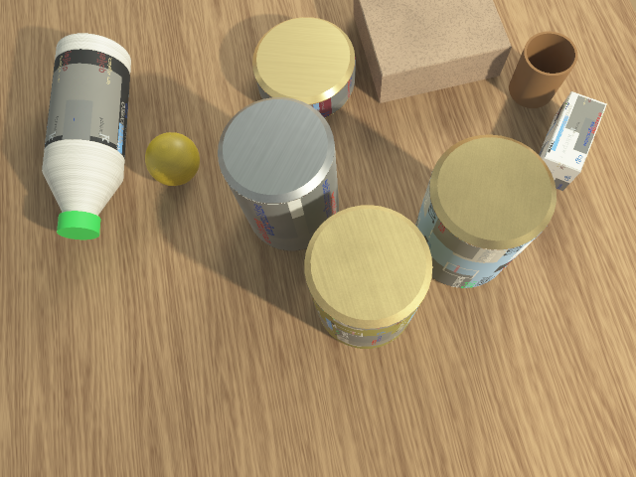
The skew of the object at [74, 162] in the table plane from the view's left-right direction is 87 degrees.
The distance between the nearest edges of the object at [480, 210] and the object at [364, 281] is 0.014 m.
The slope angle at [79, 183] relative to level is 35 degrees.
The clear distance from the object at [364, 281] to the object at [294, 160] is 0.020 m.
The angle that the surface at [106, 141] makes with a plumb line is 33 degrees.
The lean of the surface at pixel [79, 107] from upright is 76 degrees.
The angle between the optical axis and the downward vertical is 18 degrees.
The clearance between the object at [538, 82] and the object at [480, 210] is 0.096 m.
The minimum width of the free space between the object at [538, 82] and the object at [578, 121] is 0.011 m.
